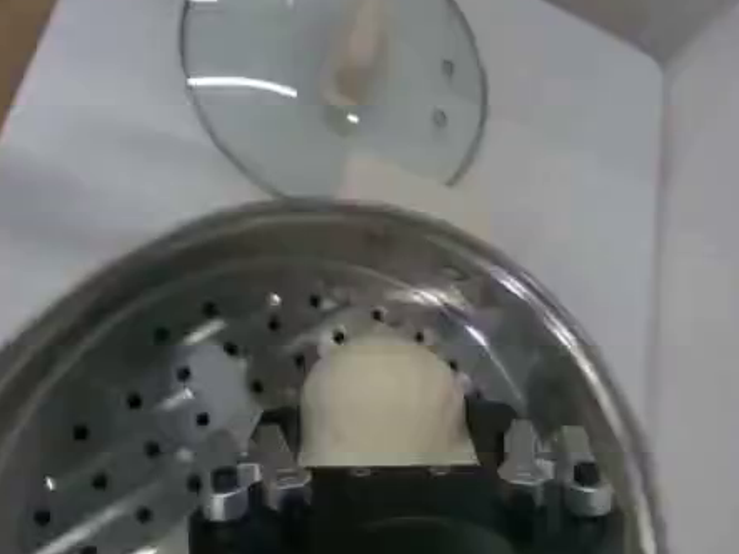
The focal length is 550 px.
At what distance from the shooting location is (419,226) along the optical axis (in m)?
0.236

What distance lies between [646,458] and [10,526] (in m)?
0.275

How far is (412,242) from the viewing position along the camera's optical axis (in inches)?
9.56

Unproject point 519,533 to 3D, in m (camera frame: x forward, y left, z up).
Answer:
(0.115, -0.032, -0.054)

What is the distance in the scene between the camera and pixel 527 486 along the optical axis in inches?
4.76

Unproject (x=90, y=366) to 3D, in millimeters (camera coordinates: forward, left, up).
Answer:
(240, 125, -40)

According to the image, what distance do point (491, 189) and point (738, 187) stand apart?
233mm

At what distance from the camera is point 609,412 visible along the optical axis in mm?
249

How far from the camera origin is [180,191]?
426 millimetres

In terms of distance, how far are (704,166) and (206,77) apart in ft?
1.625

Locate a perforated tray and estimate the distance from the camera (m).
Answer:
(142,439), 0.242 m

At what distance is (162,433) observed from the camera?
24.6cm

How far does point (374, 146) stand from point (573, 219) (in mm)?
217

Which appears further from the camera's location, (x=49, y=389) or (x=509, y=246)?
(x=509, y=246)

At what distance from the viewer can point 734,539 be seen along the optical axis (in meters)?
0.427

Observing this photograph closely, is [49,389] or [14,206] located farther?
[14,206]

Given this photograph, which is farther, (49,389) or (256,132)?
(256,132)

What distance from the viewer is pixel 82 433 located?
0.237 meters
